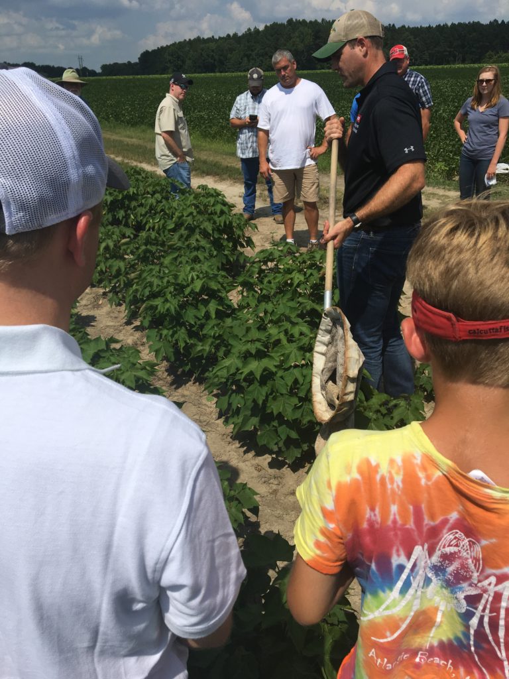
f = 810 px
1. distance from camera to the blue jeans seen at (378, 302)?
A) 3.68 m
B) 1.69 m
A) 3.68 m
2. how long is the green baseball cap seen at (349, 32)
A) 0.65 m
B) 0.31 m
B) 0.31 m
3. What is the length of the black polo shirt seen at (384, 144) at its widest or tallest, whichever is longer?
A) 0.12 m
B) 0.38 m
C) 0.21 m
D) 0.69 m
D) 0.69 m
